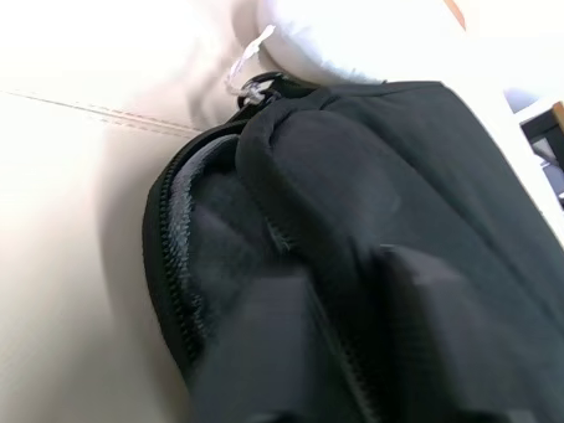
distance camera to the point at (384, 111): 0.167 metres
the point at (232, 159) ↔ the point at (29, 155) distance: 0.046 metres
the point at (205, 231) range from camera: 0.101 metres
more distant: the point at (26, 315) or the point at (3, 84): the point at (3, 84)
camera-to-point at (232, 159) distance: 0.114 metres
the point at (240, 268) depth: 0.099 metres
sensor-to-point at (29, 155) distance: 0.113 metres
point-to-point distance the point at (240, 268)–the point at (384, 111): 0.093 metres
